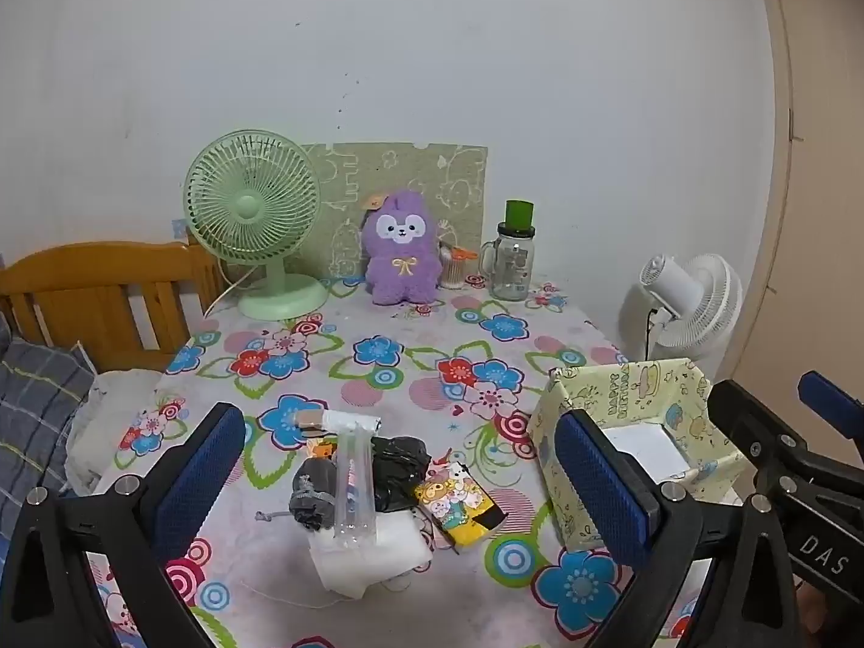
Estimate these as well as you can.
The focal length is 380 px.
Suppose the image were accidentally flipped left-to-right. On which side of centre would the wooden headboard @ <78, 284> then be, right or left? Right.
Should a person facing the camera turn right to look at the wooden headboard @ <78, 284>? Yes.
